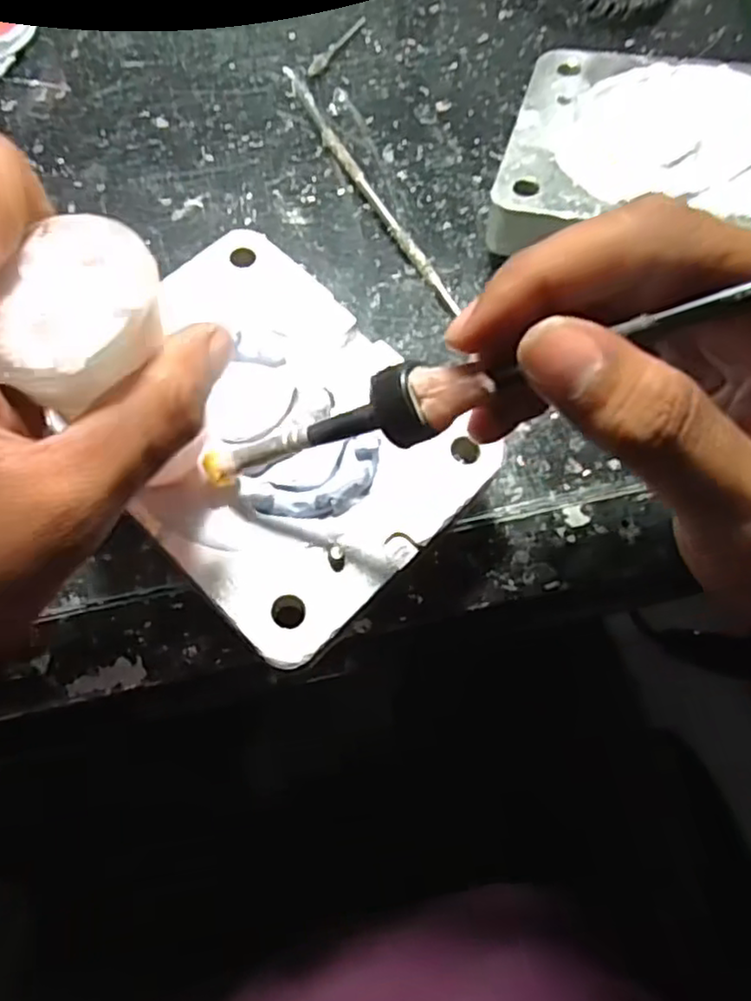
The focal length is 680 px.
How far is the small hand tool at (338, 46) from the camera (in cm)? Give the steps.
Edges: (362, 16), (308, 78)
Physical size across the view ≈ 4.2 cm
Size in the image = √((362 − 308)² + (78 − 16)²) = 82 px
Depth = focal length × physical size / size in the image = 680 × 4.2 / 82 = 34.8 cm
